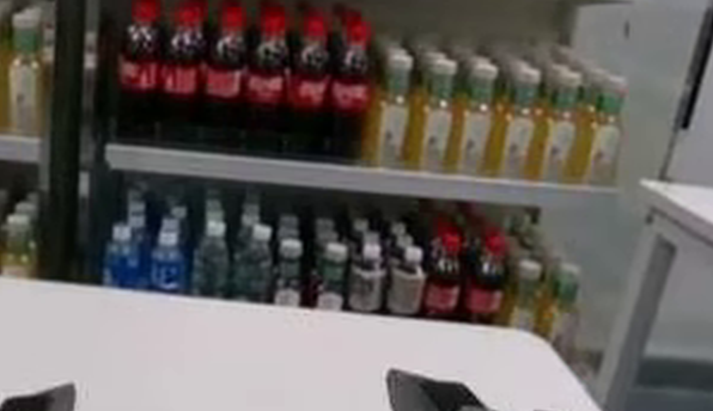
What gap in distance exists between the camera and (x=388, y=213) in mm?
1603

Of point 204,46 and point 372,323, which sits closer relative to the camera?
point 372,323

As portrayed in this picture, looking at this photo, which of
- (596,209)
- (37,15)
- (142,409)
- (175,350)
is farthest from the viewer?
(596,209)

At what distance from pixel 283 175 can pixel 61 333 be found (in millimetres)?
802

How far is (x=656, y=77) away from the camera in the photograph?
1.389 metres

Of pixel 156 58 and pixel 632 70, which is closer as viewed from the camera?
pixel 156 58

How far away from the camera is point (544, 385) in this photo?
1.981 ft

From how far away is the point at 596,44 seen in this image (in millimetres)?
1594

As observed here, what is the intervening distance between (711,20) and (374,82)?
1.674ft

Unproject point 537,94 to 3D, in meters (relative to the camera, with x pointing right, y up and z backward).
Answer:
(0.294, 0.186, -1.412)

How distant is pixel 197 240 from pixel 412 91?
0.458 m

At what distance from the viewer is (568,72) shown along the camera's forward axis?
1405 mm

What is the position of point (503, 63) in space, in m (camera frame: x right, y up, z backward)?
(0.244, 0.243, -1.434)

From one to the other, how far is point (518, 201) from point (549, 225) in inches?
13.15

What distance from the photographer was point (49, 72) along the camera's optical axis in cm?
115.6

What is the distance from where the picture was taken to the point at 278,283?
1387 millimetres

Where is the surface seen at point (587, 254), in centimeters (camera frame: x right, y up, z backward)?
(41.5, -9.2, -155.8)

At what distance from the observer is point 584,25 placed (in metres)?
1.655

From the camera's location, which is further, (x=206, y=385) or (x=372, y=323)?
(x=372, y=323)

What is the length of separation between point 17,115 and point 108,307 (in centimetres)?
78.8

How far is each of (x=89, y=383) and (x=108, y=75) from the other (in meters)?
0.882

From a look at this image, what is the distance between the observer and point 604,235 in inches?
60.67

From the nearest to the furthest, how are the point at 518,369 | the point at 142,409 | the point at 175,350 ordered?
the point at 142,409
the point at 175,350
the point at 518,369
